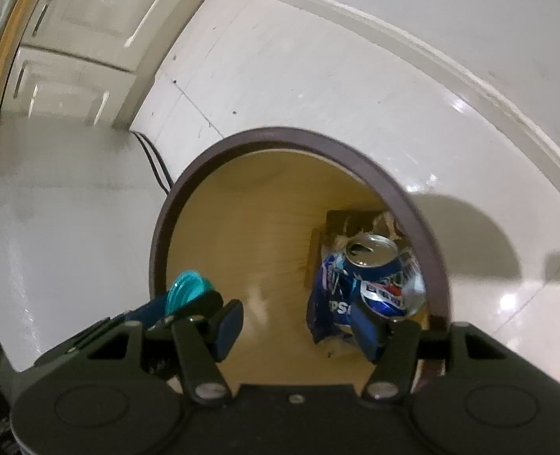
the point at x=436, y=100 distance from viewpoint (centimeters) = 34.2
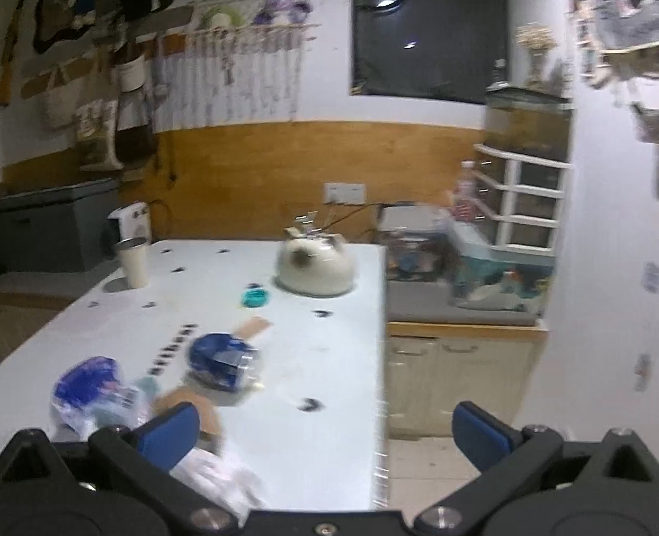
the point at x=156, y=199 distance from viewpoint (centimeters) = 177.7
